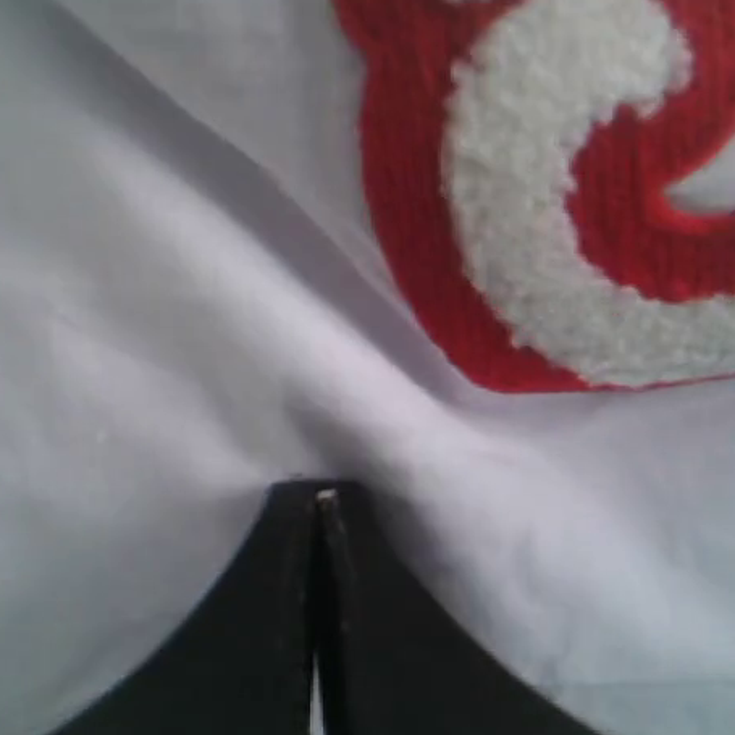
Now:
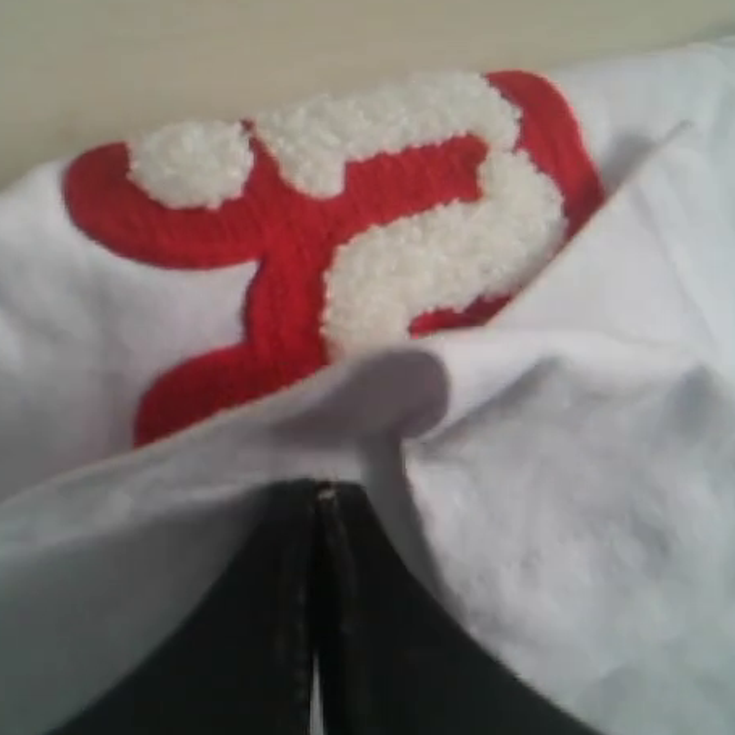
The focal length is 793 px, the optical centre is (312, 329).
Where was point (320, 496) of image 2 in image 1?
on the gripper
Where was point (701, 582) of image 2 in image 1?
out of view
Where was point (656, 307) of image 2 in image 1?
out of view
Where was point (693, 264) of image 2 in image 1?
out of view
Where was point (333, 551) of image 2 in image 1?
on the gripper
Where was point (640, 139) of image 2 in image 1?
out of view
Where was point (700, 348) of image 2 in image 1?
out of view
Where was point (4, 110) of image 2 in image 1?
out of view
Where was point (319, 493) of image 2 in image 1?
on the gripper
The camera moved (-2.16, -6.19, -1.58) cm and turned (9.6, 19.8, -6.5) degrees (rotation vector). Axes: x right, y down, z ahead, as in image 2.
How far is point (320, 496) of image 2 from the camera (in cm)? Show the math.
In image 1: it moves with the camera, so can't triangulate
Depth by eye ≈ 10.9 cm
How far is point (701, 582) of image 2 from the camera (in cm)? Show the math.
In image 1: out of view, so can't triangulate
Depth by eye ≈ 14.8 cm
